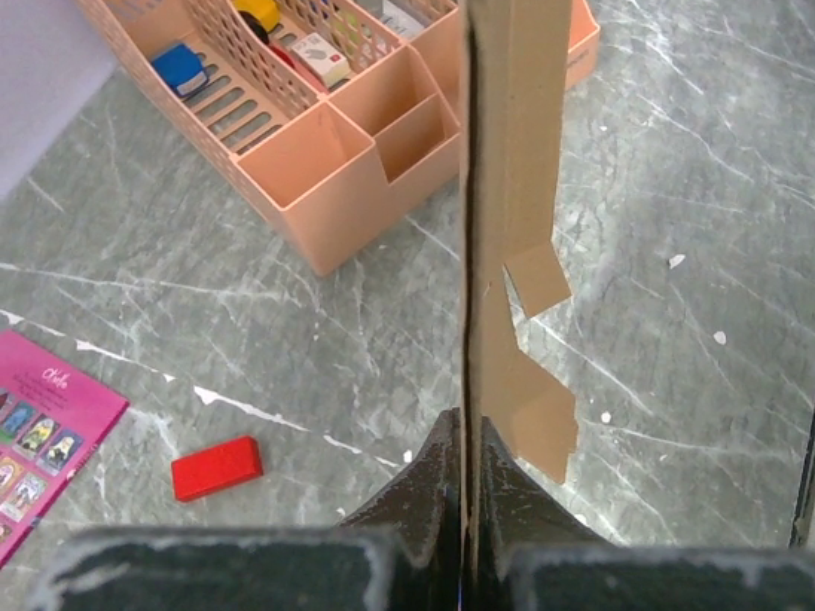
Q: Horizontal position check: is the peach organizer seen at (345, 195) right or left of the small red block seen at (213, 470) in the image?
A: Right.
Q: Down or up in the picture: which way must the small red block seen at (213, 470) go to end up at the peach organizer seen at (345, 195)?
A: Up.
